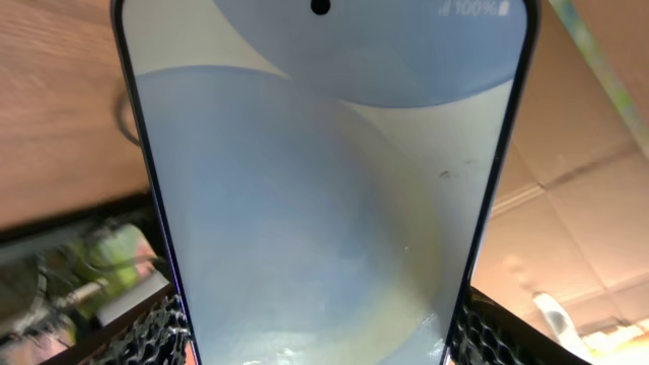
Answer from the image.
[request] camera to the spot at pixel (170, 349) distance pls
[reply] That's 8 cm.
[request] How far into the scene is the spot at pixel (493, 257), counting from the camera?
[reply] The spot at pixel (493, 257) sits about 90 cm away.
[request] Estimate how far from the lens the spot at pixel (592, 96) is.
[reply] Estimated at 76 cm.
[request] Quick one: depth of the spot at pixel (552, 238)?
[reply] That's 84 cm.
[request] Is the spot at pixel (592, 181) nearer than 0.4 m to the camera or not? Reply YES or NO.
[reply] NO
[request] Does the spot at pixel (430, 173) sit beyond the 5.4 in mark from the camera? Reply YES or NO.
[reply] NO
